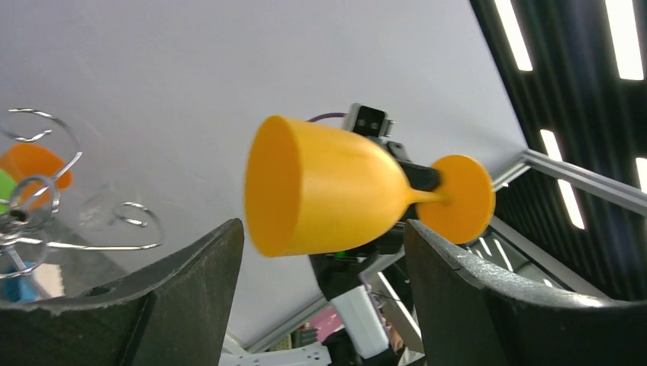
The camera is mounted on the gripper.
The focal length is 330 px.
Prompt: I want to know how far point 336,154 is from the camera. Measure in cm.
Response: around 17.3 cm

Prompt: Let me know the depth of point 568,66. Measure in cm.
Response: around 207.2 cm

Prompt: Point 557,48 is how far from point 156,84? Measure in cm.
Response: around 238.6 cm

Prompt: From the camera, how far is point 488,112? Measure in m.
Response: around 0.792 m

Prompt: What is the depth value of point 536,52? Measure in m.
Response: around 2.241 m

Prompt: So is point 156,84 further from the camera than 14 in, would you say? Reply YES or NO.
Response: YES

